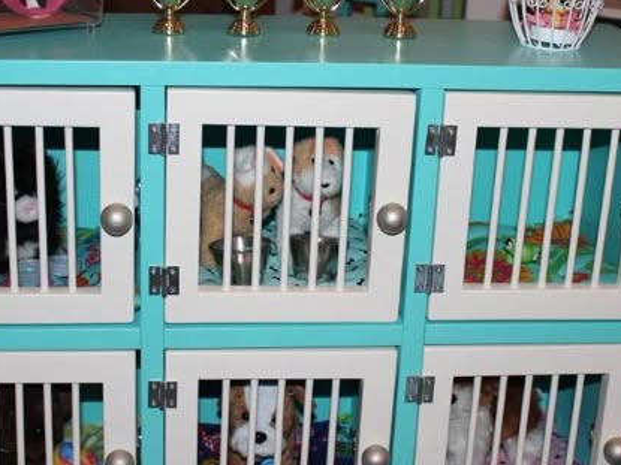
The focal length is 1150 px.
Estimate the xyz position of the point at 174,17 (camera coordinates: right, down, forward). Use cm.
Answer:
(-16, -26, 138)

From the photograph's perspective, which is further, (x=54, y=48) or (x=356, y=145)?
(x=356, y=145)

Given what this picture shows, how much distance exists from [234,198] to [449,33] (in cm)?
35

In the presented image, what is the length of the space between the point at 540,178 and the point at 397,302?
0.36 m

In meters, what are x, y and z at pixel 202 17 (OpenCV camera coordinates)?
(-0.14, -0.28, 1.51)

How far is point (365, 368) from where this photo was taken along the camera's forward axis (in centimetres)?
136

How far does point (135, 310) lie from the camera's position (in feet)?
4.31

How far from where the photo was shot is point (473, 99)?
128 centimetres

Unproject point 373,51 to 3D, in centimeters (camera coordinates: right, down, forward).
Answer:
(7, -21, 133)

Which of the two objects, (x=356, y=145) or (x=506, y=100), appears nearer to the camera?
(x=506, y=100)

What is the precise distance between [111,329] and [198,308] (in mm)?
102

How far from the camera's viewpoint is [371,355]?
135 centimetres

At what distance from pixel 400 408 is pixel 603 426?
0.26m

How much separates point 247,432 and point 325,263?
24cm

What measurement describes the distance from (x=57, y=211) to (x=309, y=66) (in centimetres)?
40

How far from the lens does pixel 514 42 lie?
142 centimetres

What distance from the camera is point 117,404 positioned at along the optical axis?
1.33 m

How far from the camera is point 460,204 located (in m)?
1.31

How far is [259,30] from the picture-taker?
1.40m

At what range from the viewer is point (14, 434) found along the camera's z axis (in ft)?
4.78
